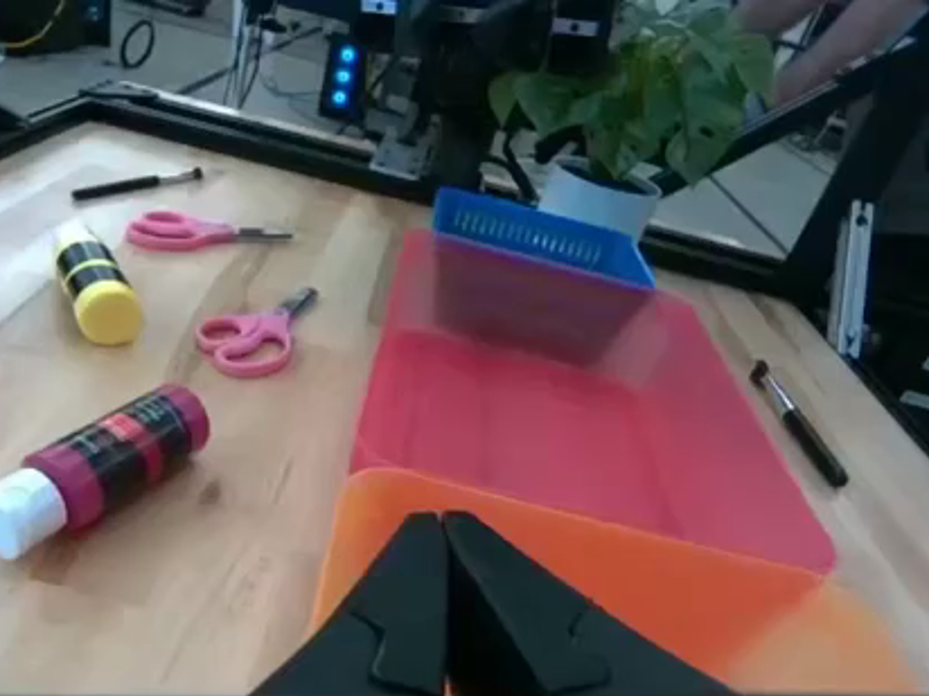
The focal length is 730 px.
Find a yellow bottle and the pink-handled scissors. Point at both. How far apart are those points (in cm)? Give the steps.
Yellow bottle: pixel (93, 282), depth ≈ 38.4 cm
Pink-handled scissors: pixel (165, 228), depth ≈ 52.6 cm
Difference in the image plane ≈ 6.4 cm
Depth difference = 52.6 - 38.4 = 14.2 cm
Straight-line distance = √(difference in the image plane² + depth difference²) = √(6.4² + 14.2²) = 15.6 cm
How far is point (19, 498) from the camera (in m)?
0.254
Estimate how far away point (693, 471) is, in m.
0.392
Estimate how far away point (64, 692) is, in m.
0.230
